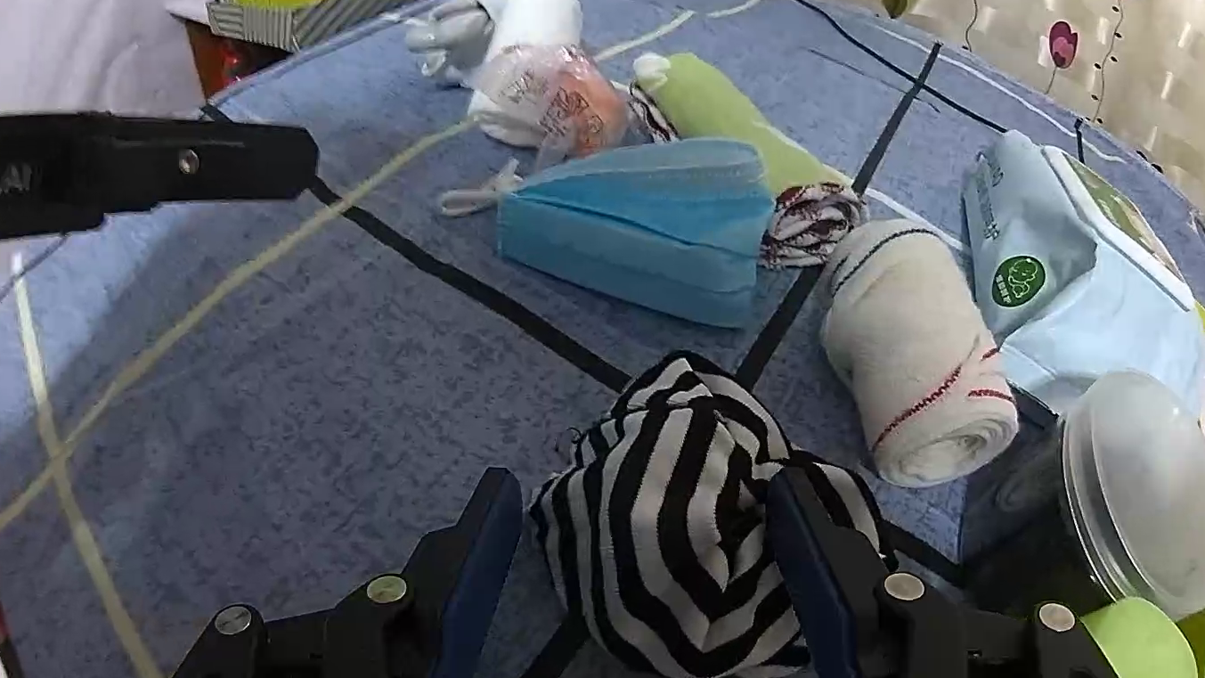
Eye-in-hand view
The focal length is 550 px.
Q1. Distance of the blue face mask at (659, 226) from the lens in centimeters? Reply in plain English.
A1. Estimated at 14.5cm.

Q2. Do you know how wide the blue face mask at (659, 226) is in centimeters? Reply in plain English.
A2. roughly 4.5cm

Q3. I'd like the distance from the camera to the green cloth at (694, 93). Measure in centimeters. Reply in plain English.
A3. Its depth is about 18.8cm.

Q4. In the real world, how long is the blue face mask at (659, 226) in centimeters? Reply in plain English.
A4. Probably 7.1cm.

